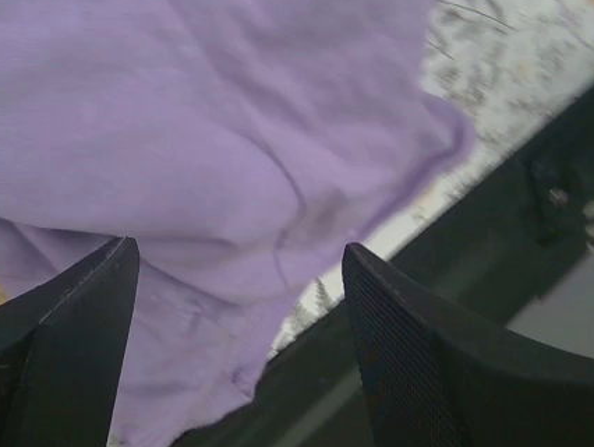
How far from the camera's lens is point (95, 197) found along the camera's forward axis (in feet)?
0.540

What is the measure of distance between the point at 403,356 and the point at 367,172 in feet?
0.464

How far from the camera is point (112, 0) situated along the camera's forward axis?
0.472ft

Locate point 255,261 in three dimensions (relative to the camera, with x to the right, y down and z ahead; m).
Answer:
(-0.019, 0.017, 0.247)

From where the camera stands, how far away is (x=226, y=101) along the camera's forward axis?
0.175m

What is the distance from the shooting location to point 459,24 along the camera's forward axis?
303 millimetres

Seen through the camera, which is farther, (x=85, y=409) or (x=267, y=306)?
(x=267, y=306)

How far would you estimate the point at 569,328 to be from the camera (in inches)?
18.16

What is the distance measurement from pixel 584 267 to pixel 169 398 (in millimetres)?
355

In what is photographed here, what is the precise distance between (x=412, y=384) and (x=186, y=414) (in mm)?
173

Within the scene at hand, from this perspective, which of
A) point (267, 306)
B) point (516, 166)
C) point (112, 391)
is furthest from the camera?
point (516, 166)

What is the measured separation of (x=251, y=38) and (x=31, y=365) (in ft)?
0.386

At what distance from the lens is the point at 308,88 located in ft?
0.613

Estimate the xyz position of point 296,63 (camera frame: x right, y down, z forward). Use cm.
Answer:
(0.0, -5.2, 17.7)

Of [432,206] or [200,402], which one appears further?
[432,206]

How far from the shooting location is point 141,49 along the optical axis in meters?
0.155

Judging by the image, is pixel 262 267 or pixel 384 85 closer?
pixel 384 85

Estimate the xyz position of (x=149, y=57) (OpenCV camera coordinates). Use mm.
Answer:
(-44, -49, 157)

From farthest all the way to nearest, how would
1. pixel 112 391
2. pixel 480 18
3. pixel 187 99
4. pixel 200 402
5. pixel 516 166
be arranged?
pixel 516 166, pixel 480 18, pixel 200 402, pixel 187 99, pixel 112 391

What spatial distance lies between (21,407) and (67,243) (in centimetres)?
12.5

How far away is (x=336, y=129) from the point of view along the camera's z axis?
207 mm

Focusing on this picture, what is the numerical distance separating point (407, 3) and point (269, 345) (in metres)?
0.176

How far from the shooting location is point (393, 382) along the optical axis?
0.101m
